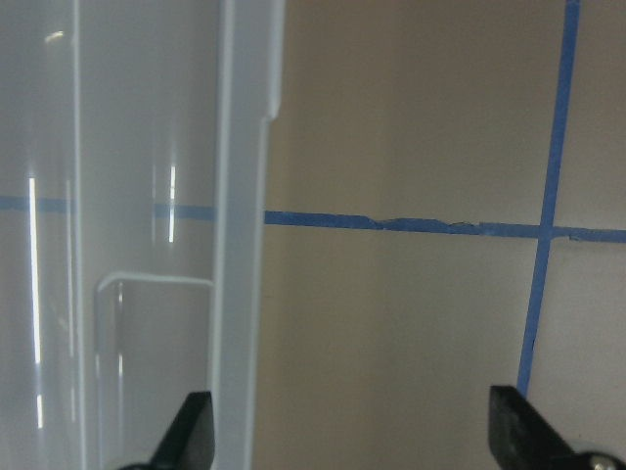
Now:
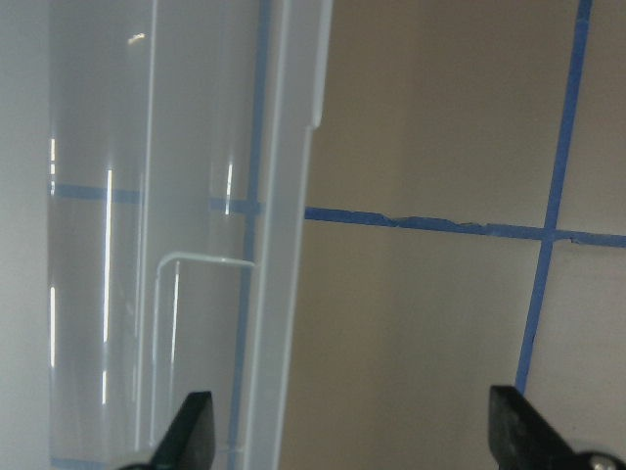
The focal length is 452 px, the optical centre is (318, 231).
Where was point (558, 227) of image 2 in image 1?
[556, 224]
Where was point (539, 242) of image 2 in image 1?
[536, 240]
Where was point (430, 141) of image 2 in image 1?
[416, 136]
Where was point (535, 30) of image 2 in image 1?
[523, 15]
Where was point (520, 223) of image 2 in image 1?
[515, 221]
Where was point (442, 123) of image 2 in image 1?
[428, 117]
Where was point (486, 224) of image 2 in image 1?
[479, 223]
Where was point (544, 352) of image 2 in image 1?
[545, 356]
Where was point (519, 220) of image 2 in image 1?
[514, 218]
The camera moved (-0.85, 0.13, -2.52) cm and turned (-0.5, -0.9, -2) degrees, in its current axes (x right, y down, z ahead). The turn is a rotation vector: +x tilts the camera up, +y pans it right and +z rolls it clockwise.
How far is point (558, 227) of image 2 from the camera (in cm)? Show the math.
In image 1: (556, 224)
Lens distortion: small
Without the rotation = (556, 224) rotated by (0.5, 0.9, 2) degrees = (565, 228)
Disparity in x = 565 − 558 = 7 px, too small to triangulate
Depth ≈ 36.3 cm
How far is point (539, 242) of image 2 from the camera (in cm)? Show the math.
In image 1: (536, 240)
Lens distortion: small
Without the rotation = (536, 240) rotated by (0.5, 0.9, 2) degrees = (544, 244)
Disparity in x = 544 − 539 = 5 px, too small to triangulate
Depth ≈ 36.5 cm
